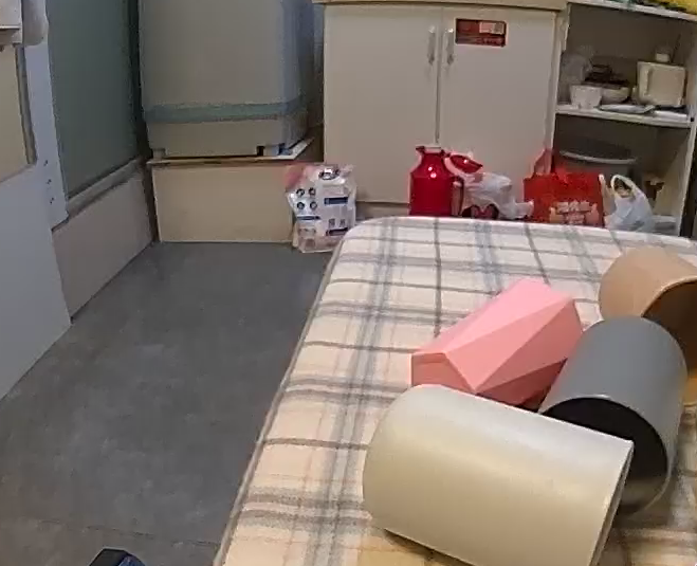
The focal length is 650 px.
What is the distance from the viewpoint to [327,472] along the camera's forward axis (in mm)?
323

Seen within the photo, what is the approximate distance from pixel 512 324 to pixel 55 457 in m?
1.050

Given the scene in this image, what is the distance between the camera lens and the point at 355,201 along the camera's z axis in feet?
6.815

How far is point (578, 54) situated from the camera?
194.0 centimetres

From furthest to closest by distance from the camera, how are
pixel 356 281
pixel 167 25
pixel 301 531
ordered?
pixel 167 25 → pixel 356 281 → pixel 301 531

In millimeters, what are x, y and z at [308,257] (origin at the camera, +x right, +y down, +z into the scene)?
(-121, -77, 1960)

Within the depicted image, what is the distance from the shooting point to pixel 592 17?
192.3 cm

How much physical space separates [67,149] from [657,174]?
1864 millimetres

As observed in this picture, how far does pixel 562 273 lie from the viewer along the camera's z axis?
553mm

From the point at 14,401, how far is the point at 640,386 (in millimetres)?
1356

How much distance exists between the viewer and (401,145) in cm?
199.5

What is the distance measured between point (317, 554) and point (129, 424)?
1042 millimetres

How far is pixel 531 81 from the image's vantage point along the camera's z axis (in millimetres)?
1854

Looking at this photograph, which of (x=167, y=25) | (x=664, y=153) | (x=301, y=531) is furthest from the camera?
(x=664, y=153)

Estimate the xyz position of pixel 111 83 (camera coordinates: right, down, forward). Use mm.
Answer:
(-723, -619, 1829)

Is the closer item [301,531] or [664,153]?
[301,531]

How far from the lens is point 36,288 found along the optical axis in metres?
1.443

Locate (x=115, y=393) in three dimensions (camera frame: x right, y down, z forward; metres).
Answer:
(-0.500, 0.221, 1.314)

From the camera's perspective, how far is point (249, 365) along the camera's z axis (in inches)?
55.36

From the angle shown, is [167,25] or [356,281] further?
[167,25]

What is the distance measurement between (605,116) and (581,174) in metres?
0.238

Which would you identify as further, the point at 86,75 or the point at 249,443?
the point at 86,75

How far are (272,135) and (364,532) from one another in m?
1.783
